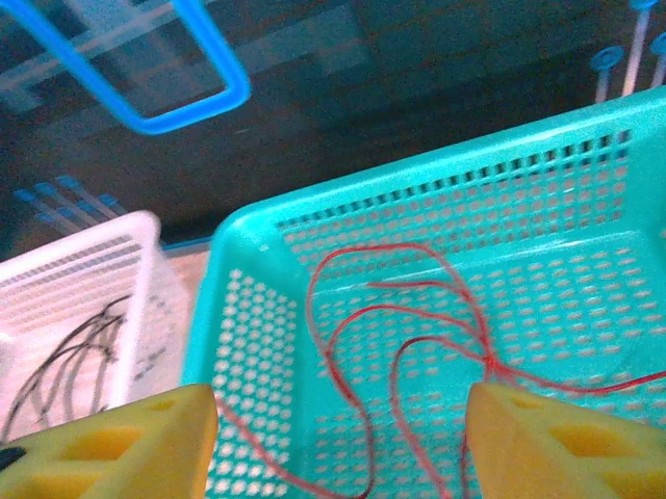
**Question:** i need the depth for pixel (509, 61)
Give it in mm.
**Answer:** approx. 299 millimetres

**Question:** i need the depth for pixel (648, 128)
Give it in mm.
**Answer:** approx. 244 millimetres

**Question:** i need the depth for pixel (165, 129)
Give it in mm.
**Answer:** approx. 376 millimetres

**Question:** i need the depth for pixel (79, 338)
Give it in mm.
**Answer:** approx. 483 millimetres

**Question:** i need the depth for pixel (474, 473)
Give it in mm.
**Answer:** approx. 264 millimetres

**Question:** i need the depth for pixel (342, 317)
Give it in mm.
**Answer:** approx. 362 millimetres

